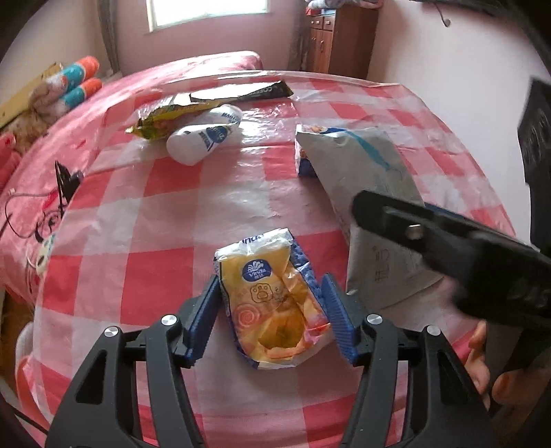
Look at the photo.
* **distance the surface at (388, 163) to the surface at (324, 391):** 0.155 meters.
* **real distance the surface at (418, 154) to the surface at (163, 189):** 0.296 meters.
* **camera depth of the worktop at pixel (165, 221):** 0.151 meters.
